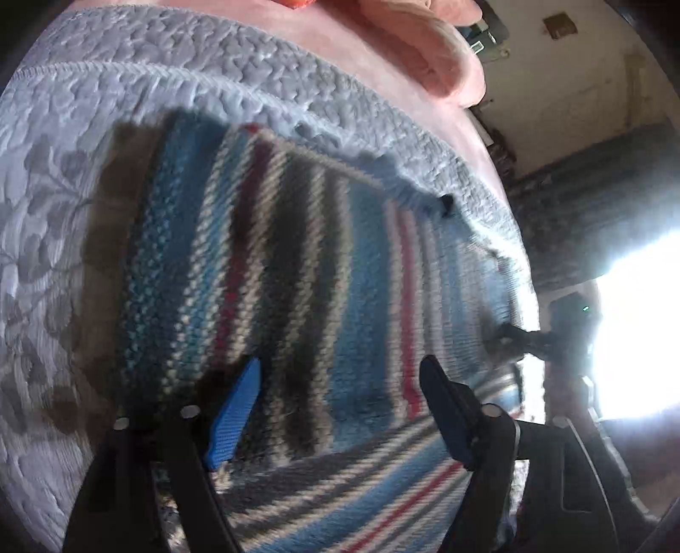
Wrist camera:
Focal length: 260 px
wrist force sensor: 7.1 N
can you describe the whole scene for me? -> a striped knit piece in blue, cream, brown and red is spread over a pale, textured bedspread, with a gripper's two blue-tipped fingers in front of it. another dark gripper-like device is at the right, near a very bright window. something pink and soft-looking sits at the top edge, with a dim room behind.
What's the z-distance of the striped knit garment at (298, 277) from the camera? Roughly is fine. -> 5 inches
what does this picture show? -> a gripper with blue-padded fingers is over a striped knit item lying on a pale quilted cover, with a bright window off to the right.
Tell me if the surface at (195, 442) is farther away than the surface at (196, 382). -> no
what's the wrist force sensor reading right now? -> 7.1 N
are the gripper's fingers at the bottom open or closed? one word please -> open
